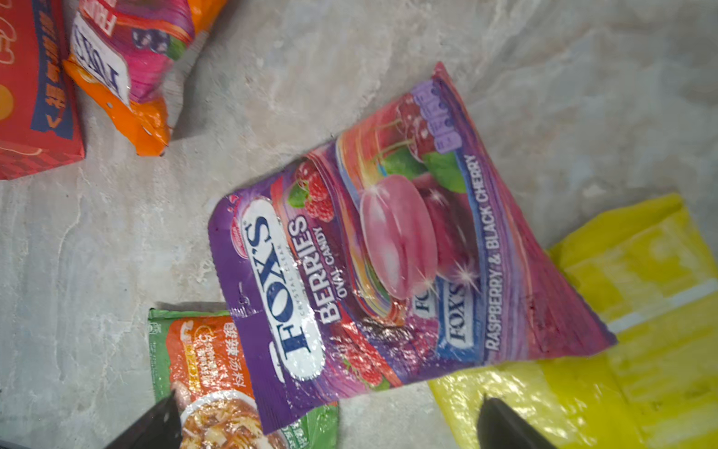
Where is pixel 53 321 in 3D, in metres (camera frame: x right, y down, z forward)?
(-0.284, 0.084, 0.257)

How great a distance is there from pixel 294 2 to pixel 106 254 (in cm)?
22.9

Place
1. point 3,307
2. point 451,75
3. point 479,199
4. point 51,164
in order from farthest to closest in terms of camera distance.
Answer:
point 3,307, point 51,164, point 451,75, point 479,199

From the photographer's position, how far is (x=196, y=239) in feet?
0.695

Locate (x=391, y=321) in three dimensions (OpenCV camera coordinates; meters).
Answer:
(0.014, 0.043, 0.144)

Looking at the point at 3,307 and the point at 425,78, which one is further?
the point at 3,307

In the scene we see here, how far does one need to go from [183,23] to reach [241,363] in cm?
19.0

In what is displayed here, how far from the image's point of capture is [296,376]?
0.539ft

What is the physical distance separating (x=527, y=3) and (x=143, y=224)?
272 mm

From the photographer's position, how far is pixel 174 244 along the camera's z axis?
0.217 meters

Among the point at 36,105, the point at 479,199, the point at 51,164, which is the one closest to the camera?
the point at 479,199

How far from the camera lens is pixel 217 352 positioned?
199 mm

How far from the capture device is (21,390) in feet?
0.903

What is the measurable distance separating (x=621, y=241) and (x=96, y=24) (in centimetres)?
28.9

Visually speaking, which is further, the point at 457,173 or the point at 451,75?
the point at 451,75

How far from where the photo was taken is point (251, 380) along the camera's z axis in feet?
0.579

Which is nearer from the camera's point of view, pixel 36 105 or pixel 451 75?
pixel 451 75

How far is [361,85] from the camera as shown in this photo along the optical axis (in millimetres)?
179

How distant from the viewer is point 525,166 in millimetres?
161

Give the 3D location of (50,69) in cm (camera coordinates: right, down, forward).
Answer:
(-22.2, -10.5, 20.7)

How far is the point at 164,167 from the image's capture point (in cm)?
21.6

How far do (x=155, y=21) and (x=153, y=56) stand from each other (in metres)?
0.017

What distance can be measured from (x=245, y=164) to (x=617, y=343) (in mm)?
208
